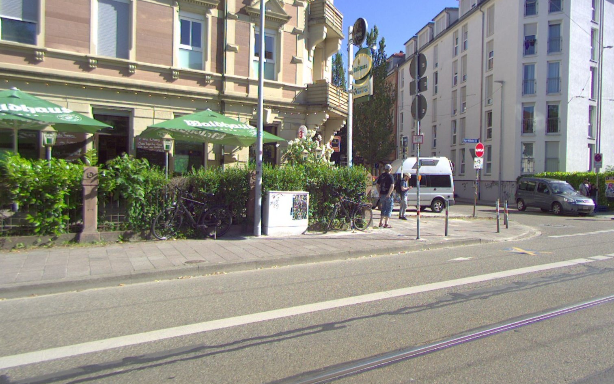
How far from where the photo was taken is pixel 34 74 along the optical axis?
40.1ft

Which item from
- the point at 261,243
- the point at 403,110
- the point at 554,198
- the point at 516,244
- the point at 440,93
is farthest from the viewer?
the point at 403,110

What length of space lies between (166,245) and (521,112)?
32753mm

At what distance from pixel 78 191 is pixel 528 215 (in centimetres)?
1706

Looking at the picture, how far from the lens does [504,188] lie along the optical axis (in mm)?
29483

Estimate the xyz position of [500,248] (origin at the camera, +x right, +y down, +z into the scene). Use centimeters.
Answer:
(427, 119, 875)

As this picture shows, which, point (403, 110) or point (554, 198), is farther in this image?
point (403, 110)

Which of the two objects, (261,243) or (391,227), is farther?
(391,227)

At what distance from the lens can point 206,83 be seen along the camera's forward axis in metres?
15.0

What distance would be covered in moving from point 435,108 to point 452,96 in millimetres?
3187

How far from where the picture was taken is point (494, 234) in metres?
11.2

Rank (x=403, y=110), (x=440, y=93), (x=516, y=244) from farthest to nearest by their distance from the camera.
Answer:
(x=403, y=110) > (x=440, y=93) > (x=516, y=244)

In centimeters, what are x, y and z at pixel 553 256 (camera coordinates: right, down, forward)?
(485, 121, 781)

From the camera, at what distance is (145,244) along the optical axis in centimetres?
810

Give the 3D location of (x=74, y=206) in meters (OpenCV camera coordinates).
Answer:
(-4.82, 0.29, 8.42)

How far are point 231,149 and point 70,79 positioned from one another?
5671 millimetres

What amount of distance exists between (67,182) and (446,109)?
36.0m

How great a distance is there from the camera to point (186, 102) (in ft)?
48.3

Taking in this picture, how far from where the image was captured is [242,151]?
15725 mm

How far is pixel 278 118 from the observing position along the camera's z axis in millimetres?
16420

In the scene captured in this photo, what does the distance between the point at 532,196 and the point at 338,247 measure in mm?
17244

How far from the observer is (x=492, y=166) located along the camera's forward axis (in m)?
30.7

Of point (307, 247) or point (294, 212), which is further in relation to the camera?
point (294, 212)
